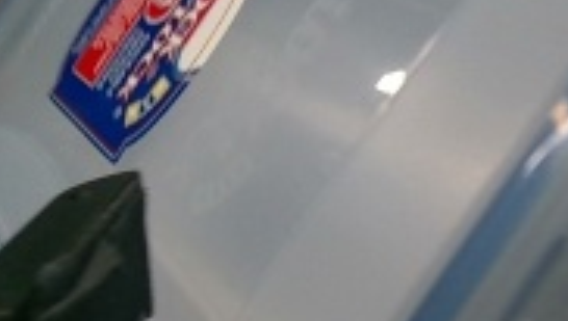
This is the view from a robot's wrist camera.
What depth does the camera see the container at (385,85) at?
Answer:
9.4cm
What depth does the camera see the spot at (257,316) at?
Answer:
9.2cm
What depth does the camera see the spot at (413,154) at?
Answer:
8.7cm
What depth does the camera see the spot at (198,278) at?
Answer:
9.5cm
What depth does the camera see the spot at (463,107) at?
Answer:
8.5cm
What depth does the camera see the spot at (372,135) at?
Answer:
9.2cm
